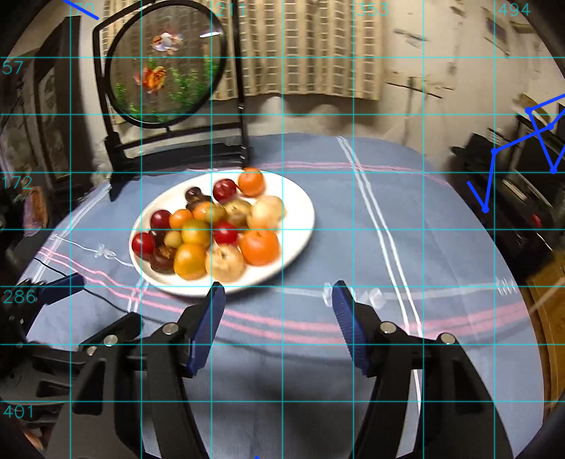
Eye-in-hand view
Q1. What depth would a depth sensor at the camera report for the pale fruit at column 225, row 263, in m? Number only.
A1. 0.209

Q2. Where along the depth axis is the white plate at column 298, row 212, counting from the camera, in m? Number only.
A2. 0.292

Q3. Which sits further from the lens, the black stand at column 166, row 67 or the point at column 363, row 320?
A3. black stand at column 166, row 67

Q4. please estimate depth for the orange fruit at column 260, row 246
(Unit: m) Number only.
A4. 0.224

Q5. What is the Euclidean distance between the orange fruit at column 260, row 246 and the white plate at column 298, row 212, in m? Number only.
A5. 0.092

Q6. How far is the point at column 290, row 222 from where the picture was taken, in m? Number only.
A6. 0.293

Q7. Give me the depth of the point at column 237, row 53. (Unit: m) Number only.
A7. 0.293

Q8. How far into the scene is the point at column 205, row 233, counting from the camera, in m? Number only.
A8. 0.248

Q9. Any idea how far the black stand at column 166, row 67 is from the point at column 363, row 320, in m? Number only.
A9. 0.493

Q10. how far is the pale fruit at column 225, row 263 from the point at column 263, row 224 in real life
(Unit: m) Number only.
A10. 0.067

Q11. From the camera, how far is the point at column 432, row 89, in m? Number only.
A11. 0.710

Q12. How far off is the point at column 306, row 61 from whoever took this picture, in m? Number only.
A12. 0.694

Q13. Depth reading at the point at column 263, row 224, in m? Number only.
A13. 0.251

